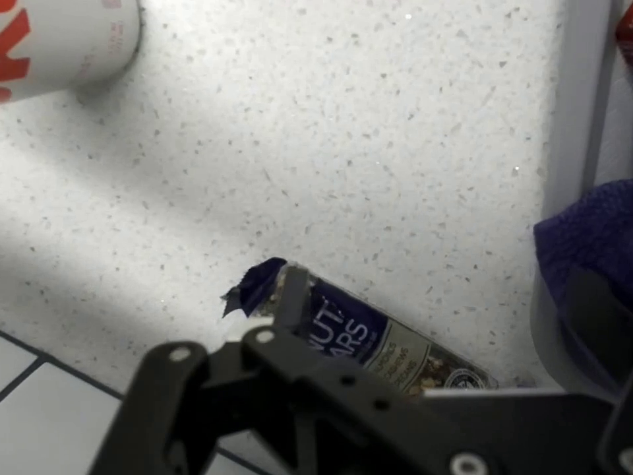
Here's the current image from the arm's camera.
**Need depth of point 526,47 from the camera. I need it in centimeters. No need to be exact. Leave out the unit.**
17

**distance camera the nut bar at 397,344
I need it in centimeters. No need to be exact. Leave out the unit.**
22

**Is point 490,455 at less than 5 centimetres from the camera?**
no

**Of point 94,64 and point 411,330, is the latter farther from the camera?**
yes

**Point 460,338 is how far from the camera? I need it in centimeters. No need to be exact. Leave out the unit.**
23

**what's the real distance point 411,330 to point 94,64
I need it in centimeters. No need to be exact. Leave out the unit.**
17

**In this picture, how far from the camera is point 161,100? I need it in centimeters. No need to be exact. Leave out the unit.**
21

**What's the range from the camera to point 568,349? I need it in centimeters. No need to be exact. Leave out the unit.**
20

